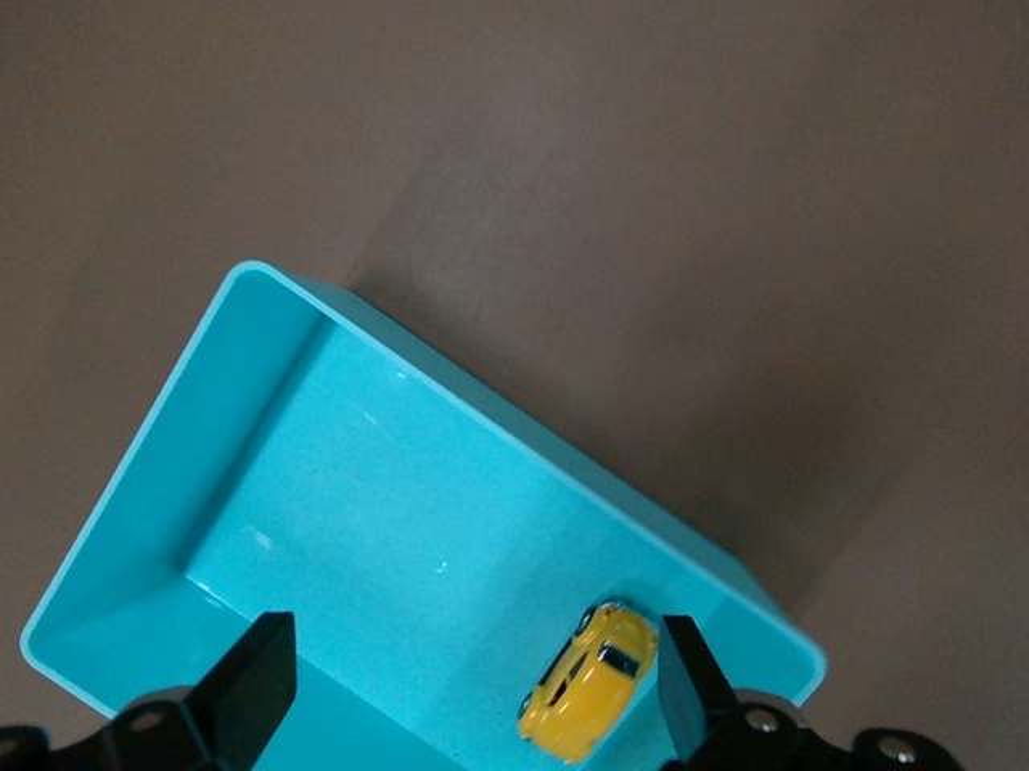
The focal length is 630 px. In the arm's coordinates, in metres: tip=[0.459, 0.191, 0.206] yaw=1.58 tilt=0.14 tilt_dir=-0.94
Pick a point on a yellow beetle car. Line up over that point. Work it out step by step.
Yellow beetle car: at (581, 697)
Going straight down, the gripper lands at: (542, 438)
Error right in the picture ≈ 0.024 m
Error up in the picture ≈ -0.125 m
Picture right, in the arm's axes = (cos(yaw), sin(yaw)) = (cos(1.58), sin(1.58)) = (-0.009, 1.000)
Picture up, in the arm's axes = (-sin(yaw), cos(yaw)) = (-1.000, -0.009)
Move = error right * picture right + error up * picture up = 0.024 * (-0.009, 1.000) + (-0.125) * (-1.000, -0.009) = (0.125, 0.025) m
Goal = tip + move = (0.459, 0.191) + (0.125, 0.025) = (0.584, 0.216) m
Distance to move = sqrt(0.125^2 + 0.025^2) = 0.127 m
Lined up before moving (within 0.02 m)? 0.127 >= 0.02, so no
